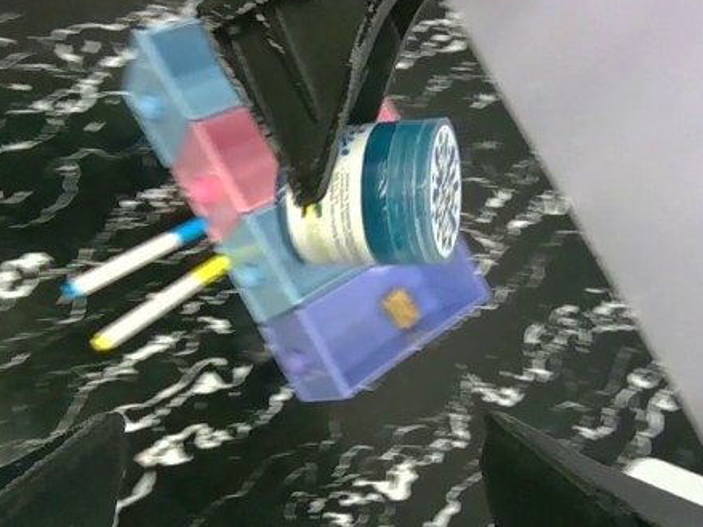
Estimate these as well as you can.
the white label @ 325,231 is the destination; in depth from the camera, the blue-capped marker @ 188,233 goes closer
Keeping the gripper fixed, to line up with it the blue-capped marker @ 188,233 would have to be pushed in this view to the right.
To line up with the white label @ 325,231, the gripper should sidestep right.
